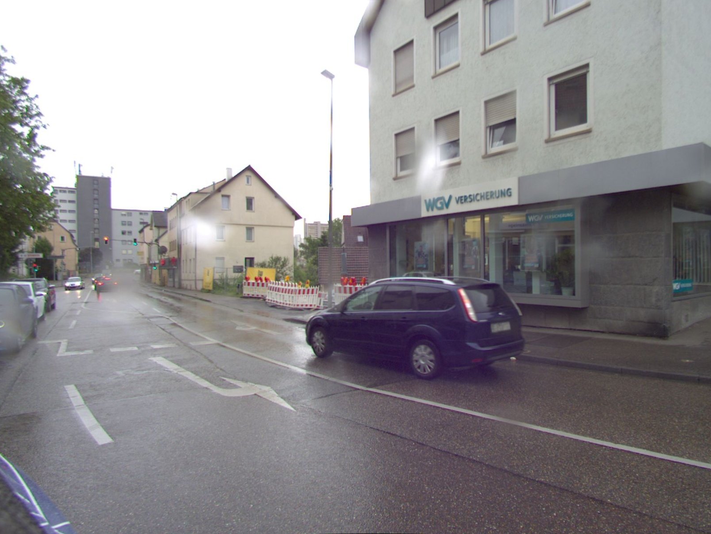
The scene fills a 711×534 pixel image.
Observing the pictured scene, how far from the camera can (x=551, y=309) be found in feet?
20.4

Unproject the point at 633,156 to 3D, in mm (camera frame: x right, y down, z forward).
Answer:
(5406, -2085, 8355)

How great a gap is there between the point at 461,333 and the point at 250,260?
39574 millimetres

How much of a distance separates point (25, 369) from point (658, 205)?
1194cm

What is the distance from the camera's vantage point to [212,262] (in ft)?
137

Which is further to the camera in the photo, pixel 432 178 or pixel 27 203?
pixel 27 203

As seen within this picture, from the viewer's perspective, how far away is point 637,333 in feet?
29.2

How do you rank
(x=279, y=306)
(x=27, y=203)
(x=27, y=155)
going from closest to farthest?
(x=279, y=306), (x=27, y=203), (x=27, y=155)

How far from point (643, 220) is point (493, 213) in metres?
3.74

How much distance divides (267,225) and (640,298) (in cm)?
3884

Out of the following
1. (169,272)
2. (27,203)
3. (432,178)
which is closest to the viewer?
(432,178)

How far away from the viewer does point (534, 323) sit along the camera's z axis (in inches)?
230

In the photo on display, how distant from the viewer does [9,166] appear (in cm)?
2414

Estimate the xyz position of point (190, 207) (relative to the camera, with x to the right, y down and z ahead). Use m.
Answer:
(-15.95, -5.63, 43.70)

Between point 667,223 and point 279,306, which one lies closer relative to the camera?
point 667,223

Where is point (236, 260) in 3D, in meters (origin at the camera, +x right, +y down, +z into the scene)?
(-11.39, -0.58, 43.01)

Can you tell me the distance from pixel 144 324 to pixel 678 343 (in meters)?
15.2

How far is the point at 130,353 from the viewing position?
9208 mm

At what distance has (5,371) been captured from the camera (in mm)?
7422

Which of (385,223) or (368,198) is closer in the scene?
(385,223)

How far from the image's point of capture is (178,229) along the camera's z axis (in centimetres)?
5158

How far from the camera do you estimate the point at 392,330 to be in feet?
23.3

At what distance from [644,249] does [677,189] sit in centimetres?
133
